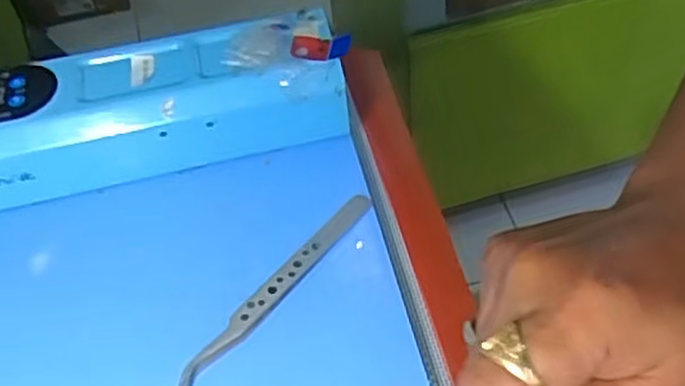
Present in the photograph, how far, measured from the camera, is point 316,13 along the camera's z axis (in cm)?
35.2

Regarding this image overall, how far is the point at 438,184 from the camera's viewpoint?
1161mm

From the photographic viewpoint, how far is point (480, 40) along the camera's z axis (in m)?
0.967

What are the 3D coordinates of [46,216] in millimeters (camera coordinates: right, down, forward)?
(-136, 11, 345)

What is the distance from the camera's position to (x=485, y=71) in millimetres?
1015

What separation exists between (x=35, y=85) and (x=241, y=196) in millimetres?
104

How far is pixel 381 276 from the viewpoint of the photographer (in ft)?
1.027

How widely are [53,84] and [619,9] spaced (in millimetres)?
867

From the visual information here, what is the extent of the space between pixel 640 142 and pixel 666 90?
101 mm

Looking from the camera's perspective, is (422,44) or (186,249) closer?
(186,249)

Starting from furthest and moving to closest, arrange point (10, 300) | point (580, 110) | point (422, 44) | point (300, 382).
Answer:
point (580, 110), point (422, 44), point (10, 300), point (300, 382)

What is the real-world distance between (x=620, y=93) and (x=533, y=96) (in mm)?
160

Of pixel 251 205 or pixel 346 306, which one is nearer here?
pixel 346 306

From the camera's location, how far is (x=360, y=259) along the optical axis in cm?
31.7

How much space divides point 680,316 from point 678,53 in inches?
39.36

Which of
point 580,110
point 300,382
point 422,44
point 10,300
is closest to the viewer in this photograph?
point 300,382

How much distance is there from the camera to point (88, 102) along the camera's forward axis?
32.8 cm

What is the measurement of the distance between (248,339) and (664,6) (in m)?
0.944

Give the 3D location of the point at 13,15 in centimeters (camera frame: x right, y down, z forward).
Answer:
(-66.9, -36.1, 154.1)

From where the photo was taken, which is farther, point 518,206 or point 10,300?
point 518,206

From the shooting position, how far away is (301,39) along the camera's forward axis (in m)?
0.342

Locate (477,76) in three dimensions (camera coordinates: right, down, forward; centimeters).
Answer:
(19.1, -16.5, 102.0)

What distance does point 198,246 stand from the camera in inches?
13.34
